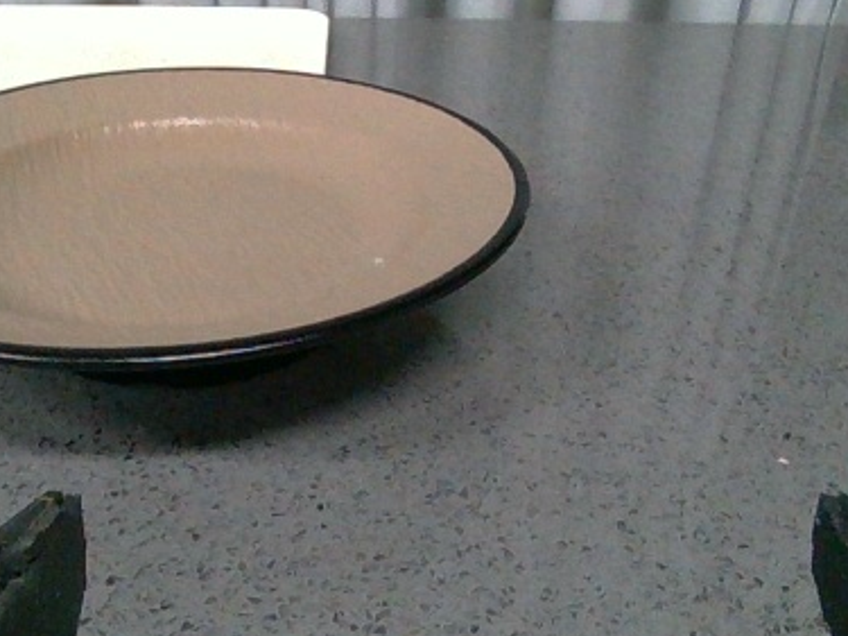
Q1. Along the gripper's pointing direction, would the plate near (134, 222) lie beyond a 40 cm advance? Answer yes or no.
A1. No

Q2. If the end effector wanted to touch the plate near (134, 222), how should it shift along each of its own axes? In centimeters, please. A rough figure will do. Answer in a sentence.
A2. The hand-frame displacement from the fingertips to the plate near (134, 222) is 9 cm to the left, 6 cm down and 22 cm forward.

